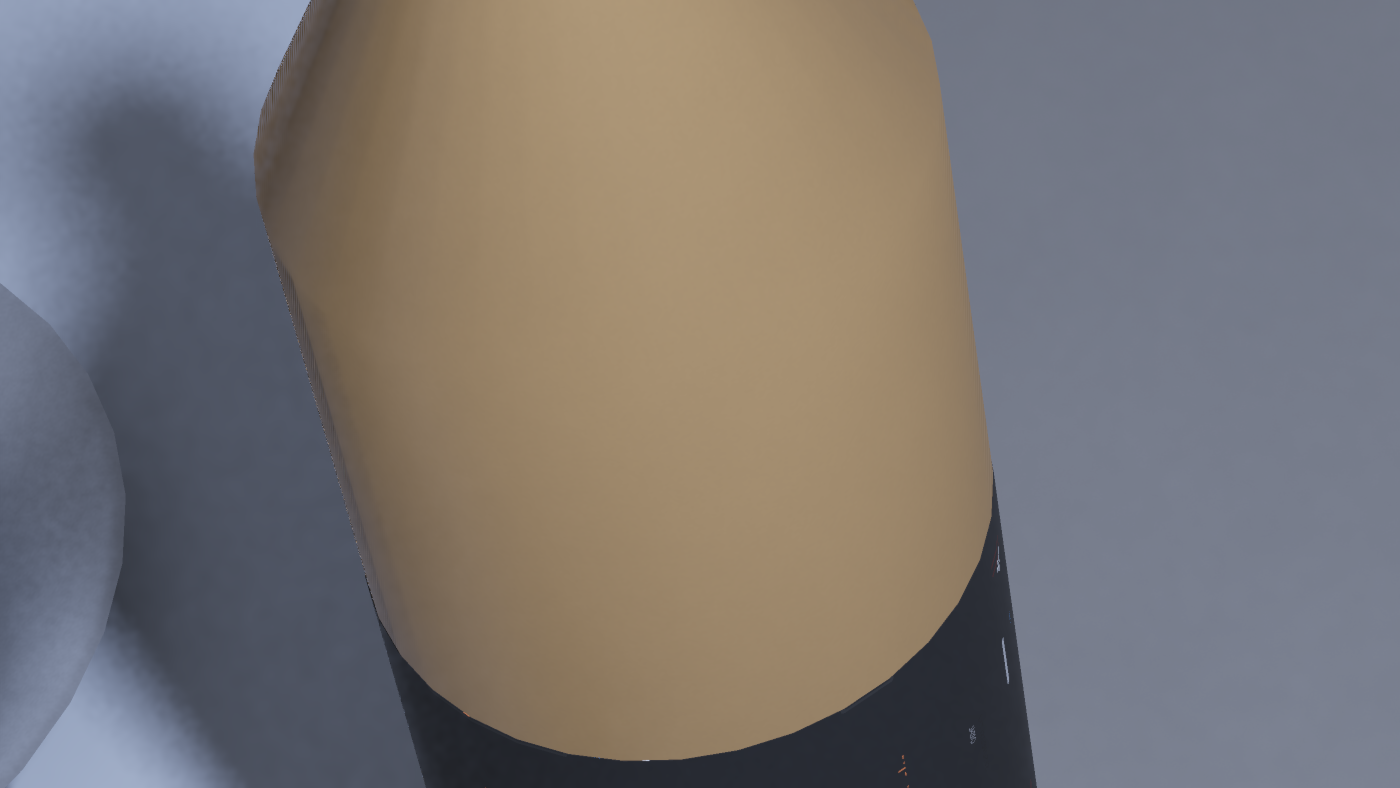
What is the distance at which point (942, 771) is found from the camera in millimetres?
707

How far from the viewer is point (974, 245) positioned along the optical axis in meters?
1.882

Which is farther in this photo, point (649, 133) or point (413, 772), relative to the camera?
point (413, 772)

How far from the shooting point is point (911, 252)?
0.639m

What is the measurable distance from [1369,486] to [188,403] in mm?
904

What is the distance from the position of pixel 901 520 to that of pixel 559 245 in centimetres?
7.5

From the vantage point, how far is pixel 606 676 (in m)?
0.667

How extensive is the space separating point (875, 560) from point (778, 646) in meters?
0.017

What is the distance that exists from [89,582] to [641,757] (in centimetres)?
23.5

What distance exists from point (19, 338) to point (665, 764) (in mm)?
285

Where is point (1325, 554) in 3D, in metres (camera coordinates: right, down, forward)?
(0.216, 0.055, 1.767)

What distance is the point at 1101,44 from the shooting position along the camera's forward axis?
6.365ft

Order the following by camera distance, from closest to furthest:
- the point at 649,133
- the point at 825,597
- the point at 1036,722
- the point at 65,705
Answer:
the point at 649,133 → the point at 825,597 → the point at 65,705 → the point at 1036,722

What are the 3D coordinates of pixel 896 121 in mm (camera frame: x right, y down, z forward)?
(24, -34, 634)

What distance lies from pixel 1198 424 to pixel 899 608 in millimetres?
1146

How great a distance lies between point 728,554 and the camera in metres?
0.650

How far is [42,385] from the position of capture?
0.926 m

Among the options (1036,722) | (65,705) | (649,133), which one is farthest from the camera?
(1036,722)

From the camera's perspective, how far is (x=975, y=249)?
74.04 inches

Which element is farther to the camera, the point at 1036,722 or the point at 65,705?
the point at 1036,722

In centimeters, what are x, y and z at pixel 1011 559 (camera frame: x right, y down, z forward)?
(10.8, 5.8, 178.4)

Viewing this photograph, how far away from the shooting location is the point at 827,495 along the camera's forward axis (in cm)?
65.1
